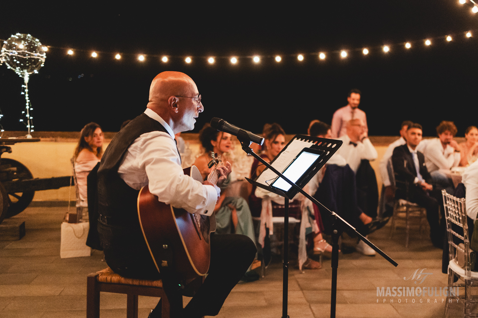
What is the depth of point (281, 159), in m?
1.90
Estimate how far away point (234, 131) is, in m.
1.62
